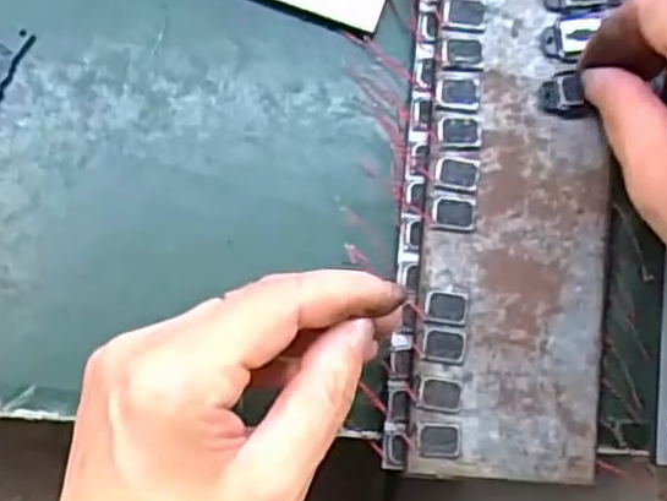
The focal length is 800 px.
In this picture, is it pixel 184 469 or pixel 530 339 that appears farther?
pixel 530 339

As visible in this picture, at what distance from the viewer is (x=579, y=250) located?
0.310m

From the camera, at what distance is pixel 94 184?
1.023 ft

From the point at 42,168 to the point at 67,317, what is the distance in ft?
0.193

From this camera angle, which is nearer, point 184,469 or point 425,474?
point 184,469

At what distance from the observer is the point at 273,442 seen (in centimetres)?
22.4

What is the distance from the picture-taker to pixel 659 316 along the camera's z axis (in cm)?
31.6

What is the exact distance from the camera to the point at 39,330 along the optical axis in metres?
0.300

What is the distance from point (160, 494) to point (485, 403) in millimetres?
138

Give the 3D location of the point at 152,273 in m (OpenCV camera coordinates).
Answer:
(-0.070, 0.009, 0.308)

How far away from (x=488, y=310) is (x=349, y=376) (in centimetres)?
8.6

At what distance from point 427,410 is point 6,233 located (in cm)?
17.4

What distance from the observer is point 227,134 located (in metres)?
0.319

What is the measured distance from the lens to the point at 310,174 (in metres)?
0.318

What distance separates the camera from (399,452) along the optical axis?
295 mm

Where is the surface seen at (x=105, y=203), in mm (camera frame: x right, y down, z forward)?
(-88, -18, 310)

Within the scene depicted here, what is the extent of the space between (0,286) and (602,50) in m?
0.238

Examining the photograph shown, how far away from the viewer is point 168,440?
0.204 metres

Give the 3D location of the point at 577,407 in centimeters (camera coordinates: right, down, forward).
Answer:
(9.2, 6.0, 30.0)

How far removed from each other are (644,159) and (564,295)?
0.065 meters

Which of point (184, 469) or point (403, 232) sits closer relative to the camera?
point (184, 469)
